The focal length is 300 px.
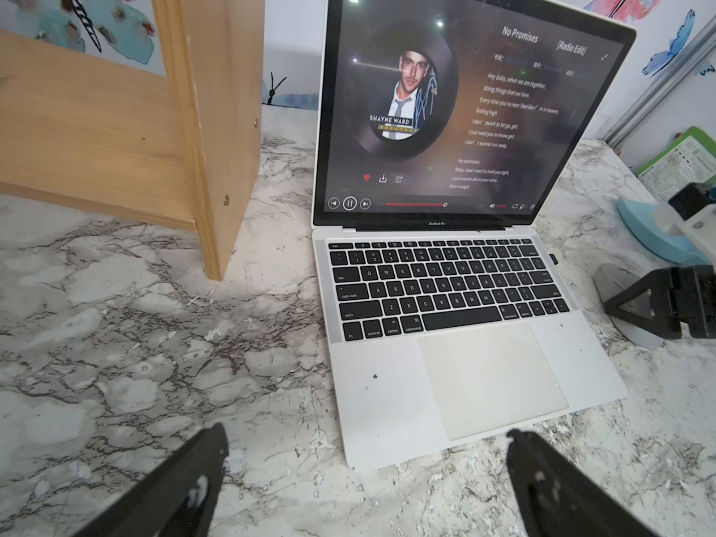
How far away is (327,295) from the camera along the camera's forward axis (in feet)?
0.92

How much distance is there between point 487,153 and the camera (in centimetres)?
31.7

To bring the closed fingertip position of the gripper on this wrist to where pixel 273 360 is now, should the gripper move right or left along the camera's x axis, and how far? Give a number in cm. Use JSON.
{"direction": "left", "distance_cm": 7.1}

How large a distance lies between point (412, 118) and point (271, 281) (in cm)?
19.0

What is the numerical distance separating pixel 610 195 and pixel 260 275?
0.60 metres

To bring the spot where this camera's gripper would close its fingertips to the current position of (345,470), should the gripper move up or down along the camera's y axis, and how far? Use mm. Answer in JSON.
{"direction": "down", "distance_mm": 87}

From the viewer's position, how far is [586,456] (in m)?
0.27

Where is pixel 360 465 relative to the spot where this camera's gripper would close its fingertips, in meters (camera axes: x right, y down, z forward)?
(0.000, 0.082, 0.121)

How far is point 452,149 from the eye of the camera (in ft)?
1.00

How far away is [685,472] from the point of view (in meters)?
0.28

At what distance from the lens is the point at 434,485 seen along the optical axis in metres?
0.23

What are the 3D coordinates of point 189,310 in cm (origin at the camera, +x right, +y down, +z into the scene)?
(-13.9, 3.3, 25.2)

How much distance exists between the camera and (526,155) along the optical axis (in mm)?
333

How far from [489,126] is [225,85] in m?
0.24

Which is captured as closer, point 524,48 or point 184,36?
point 184,36

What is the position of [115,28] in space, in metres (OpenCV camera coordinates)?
(-0.269, -0.249, 0.346)

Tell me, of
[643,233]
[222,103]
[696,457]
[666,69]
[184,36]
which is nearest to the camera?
[184,36]

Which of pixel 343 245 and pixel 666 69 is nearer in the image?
pixel 343 245

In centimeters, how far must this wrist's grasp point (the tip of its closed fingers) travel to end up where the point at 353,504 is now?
15.5

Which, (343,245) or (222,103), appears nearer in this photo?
(222,103)

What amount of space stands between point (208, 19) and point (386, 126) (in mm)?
158

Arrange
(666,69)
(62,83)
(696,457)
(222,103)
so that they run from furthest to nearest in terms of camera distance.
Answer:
(666,69)
(696,457)
(62,83)
(222,103)

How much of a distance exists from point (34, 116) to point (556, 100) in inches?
17.34

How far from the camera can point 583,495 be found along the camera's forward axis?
6.3 cm

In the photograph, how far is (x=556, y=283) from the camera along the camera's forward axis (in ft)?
1.19

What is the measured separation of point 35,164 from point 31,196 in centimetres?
2.2

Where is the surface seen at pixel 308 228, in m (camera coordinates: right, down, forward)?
(-0.052, -0.040, 0.326)
